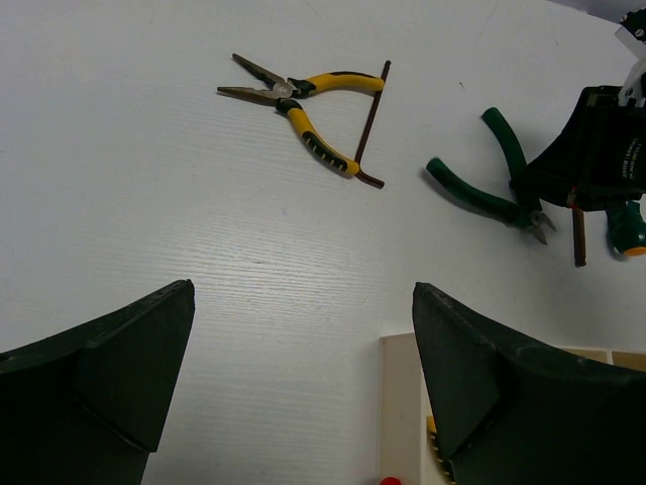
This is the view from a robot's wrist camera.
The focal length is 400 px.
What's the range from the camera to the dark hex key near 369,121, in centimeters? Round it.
roughly 40cm
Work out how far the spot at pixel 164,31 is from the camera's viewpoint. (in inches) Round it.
roughly 15in
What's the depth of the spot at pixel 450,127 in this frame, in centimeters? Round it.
roughly 43cm
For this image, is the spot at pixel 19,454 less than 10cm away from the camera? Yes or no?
yes
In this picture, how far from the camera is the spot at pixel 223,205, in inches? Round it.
roughly 14in
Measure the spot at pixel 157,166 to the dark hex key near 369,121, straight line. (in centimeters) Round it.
roughly 21cm
